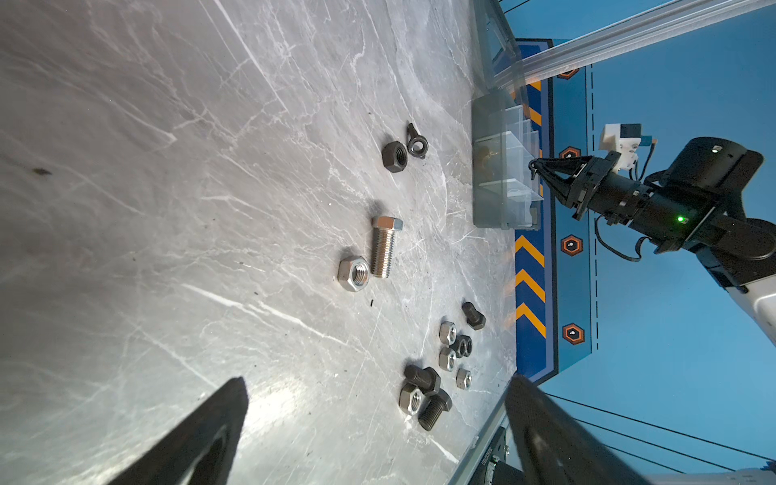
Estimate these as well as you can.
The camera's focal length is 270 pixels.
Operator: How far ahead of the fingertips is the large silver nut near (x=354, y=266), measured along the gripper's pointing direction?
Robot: 11.7 cm.
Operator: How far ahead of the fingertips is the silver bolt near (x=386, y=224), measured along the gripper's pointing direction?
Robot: 14.9 cm.
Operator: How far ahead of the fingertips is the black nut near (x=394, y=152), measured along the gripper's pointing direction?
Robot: 19.3 cm.
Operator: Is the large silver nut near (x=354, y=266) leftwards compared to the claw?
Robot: Yes.
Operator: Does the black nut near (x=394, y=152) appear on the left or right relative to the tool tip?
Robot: Right.
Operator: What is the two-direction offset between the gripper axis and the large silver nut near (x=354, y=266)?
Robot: Left 1.6 cm, down 2.5 cm.
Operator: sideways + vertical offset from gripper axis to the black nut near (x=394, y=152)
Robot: Right 1.8 cm, up 4.1 cm.
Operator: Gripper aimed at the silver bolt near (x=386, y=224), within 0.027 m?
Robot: Yes.
